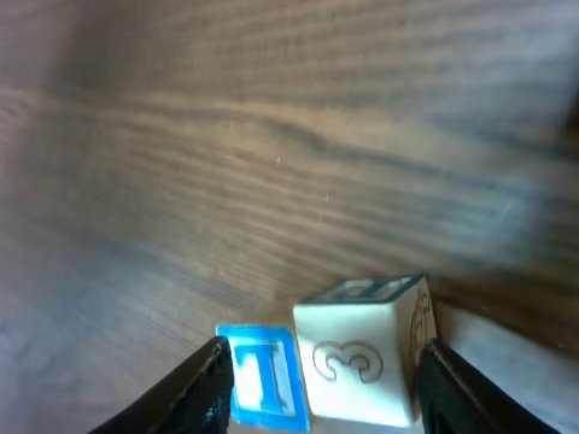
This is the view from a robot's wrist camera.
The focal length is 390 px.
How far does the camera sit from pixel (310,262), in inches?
Approximately 5.3 in.
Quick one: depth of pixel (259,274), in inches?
5.9 in, roughly.
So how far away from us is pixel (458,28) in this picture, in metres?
About 0.100 m.
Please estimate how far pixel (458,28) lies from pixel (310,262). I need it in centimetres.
The distance is about 8.4 cm.
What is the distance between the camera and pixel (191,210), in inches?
I'd say 6.6 in.
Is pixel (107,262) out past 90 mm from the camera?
yes
